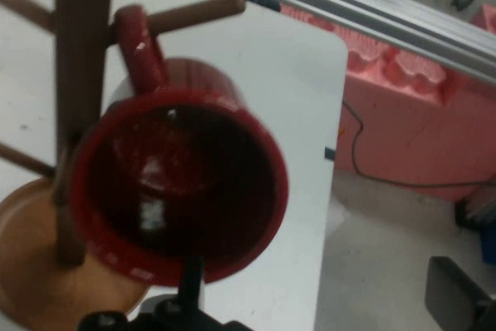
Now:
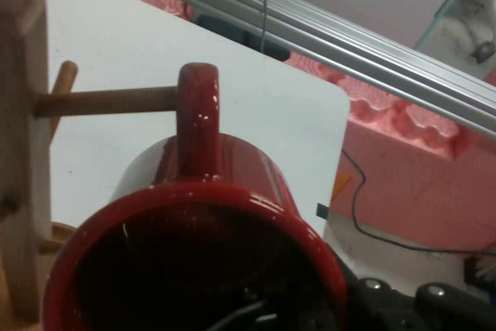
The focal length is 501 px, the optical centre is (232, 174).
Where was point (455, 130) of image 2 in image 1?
[443, 76]
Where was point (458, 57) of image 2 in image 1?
[438, 6]
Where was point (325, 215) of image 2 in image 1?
[333, 156]
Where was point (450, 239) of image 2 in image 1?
[441, 182]
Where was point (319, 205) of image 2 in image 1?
[326, 148]
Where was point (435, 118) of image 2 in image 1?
[424, 65]
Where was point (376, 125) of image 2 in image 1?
[367, 76]
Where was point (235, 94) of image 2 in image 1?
[238, 47]
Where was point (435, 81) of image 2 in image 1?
[424, 27]
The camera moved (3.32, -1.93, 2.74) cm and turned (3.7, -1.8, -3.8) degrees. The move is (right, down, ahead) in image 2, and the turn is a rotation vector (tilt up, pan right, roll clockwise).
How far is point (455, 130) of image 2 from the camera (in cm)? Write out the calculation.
Match in image 1: (443, 76)
Lens distortion: small
Without the rotation = (443, 76) rotated by (-3.7, 1.8, 3.8) degrees = (465, 123)
Shift in x = 465 - 455 = 10 px
Pixels from centre = 465 - 232 = 233 px
Depth = (focal length · move right - pixels from centre · move ahead) / shift = (501 · 3.32 - 233 · 2.74) / 10 = (1663.32 - 638.42) / 10 = 1024.9 / 10 = 102.5 cm
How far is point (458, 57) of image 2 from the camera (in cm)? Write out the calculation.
Match in image 1: (438, 6)
Lens distortion: small
Without the rotation = (438, 6) rotated by (-3.7, 1.8, 3.8) degrees = (462, 54)
Shift in x = 462 - 458 = 4 px, too small to triangulate
Depth by eye ≈ 181.7 cm
